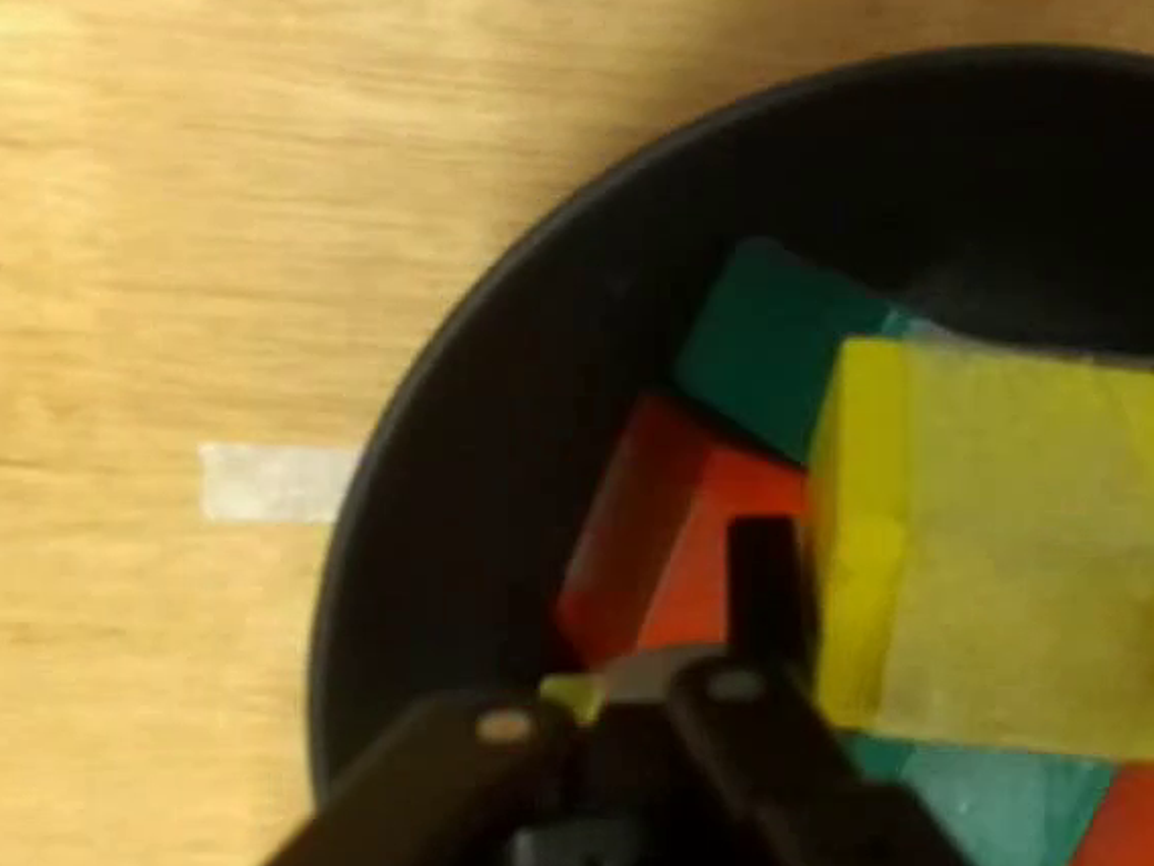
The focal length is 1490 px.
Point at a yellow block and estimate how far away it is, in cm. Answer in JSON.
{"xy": [1037, 521], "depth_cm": 13.7}
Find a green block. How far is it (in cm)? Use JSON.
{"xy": [785, 307], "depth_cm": 20.2}
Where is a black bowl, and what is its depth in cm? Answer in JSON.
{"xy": [1092, 200], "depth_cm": 22.1}
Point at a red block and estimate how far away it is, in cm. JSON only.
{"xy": [640, 602], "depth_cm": 20.5}
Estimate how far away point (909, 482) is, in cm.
13.8
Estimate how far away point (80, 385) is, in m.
0.24
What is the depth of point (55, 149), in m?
0.23
